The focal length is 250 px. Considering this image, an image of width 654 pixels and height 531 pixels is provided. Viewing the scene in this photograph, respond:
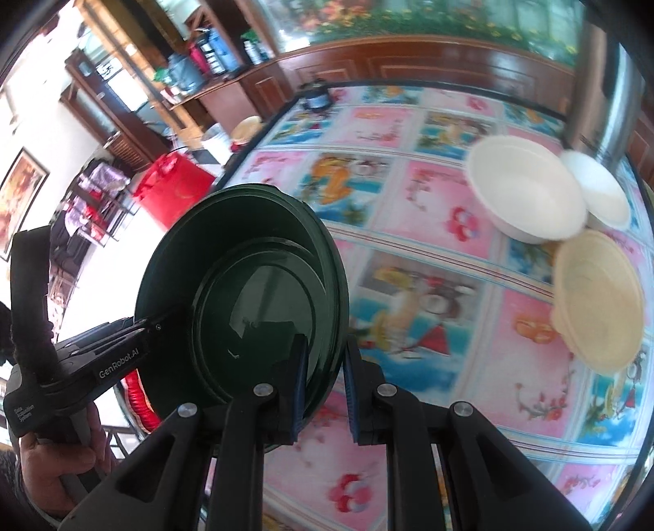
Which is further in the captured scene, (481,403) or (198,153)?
(198,153)

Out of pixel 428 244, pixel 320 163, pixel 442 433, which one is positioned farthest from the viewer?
pixel 320 163

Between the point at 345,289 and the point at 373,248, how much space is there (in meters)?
0.161

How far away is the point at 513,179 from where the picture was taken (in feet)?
0.770

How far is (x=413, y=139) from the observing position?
323 mm

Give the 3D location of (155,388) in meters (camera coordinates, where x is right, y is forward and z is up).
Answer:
(-0.126, 0.142, -0.083)

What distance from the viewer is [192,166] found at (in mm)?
613

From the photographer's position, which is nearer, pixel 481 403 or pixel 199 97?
pixel 481 403

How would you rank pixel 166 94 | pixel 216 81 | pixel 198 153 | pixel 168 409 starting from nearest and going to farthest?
pixel 168 409 < pixel 216 81 < pixel 166 94 < pixel 198 153

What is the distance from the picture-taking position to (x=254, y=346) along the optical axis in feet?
0.594

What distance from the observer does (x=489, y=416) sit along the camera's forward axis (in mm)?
160

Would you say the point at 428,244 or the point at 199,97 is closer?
the point at 428,244

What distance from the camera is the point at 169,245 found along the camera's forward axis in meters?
0.179

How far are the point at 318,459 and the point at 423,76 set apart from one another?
4.298 ft

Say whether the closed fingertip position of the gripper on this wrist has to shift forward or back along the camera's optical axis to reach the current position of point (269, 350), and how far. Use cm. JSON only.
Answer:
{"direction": "forward", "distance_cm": 4.7}

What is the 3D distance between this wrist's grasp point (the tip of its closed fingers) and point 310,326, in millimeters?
41

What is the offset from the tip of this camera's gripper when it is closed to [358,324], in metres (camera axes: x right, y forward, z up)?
(0.031, 0.108, -0.009)

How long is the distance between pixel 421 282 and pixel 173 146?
4.080 m

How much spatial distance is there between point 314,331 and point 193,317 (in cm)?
11.6

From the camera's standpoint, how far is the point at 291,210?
0.139 meters

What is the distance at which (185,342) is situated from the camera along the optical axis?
0.190 metres

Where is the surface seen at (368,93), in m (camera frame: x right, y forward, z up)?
(0.091, 0.417, 0.380)

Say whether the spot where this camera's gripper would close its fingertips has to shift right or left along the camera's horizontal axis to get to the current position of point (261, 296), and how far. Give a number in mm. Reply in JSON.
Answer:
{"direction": "left", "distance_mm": 50}

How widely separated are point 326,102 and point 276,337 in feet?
1.522

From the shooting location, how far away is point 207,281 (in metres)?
0.210

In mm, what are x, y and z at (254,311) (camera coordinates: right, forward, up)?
(-55, 190, -27)

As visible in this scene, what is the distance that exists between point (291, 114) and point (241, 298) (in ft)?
1.537
